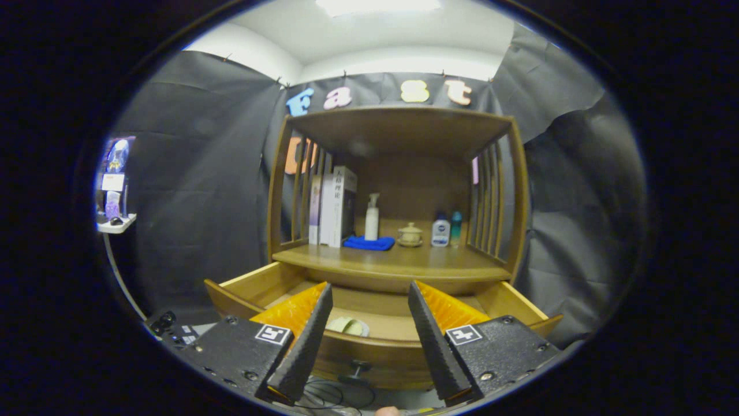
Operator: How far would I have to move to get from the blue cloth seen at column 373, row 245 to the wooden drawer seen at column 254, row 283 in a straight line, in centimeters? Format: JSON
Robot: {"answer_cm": 34.3}
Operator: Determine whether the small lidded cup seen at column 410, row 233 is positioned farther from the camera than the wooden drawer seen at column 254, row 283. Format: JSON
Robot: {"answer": true}
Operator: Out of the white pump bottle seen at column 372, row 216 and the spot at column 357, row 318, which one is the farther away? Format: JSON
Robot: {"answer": "white pump bottle seen at column 372, row 216"}
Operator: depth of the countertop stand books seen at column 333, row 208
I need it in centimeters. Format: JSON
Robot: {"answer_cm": 53.1}
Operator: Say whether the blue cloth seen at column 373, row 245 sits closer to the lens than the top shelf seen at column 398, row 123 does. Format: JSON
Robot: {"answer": false}
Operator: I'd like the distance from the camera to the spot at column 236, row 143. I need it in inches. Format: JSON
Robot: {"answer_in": 33.4}
